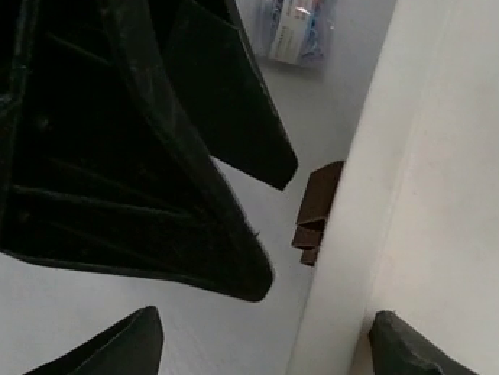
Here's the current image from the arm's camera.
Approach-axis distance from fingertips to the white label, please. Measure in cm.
26.2 centimeters

